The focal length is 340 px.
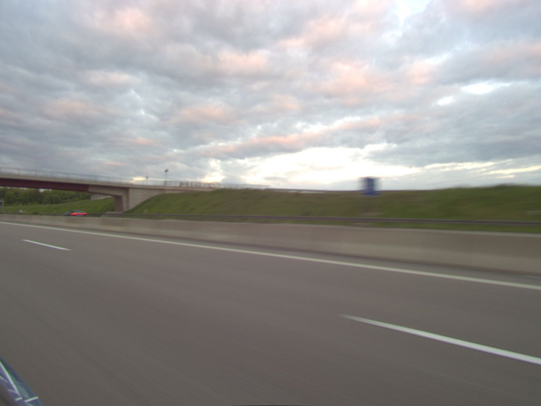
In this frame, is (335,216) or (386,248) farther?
(335,216)

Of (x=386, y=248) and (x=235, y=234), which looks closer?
(x=386, y=248)

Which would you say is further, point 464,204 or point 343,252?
point 464,204

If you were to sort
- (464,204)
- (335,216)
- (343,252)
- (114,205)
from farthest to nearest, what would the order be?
(114,205)
(335,216)
(464,204)
(343,252)

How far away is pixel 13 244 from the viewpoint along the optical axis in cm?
1465

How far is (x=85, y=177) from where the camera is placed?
64034mm

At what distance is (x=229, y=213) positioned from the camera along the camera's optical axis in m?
48.2

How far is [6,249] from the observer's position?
12.7 metres

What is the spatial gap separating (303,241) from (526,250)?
5.89 m

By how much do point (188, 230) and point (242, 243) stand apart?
3.90 m

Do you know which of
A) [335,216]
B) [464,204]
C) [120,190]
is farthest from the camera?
[120,190]

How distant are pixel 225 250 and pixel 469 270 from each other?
736cm

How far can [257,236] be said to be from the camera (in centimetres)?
1262

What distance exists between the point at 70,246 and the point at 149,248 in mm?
3708

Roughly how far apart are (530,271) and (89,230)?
2437 centimetres

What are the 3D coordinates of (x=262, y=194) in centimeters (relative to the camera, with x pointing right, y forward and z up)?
(-118, 5014, 128)

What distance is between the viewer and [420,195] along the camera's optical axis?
3321 centimetres

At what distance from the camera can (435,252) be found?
27.5 ft

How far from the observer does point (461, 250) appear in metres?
8.06

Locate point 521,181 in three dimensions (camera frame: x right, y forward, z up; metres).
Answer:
(21.25, 28.52, 1.77)

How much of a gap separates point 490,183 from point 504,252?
2679cm

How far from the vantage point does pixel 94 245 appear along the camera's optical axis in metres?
14.0

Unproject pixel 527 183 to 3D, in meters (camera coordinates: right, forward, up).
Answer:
(21.48, 28.08, 1.55)
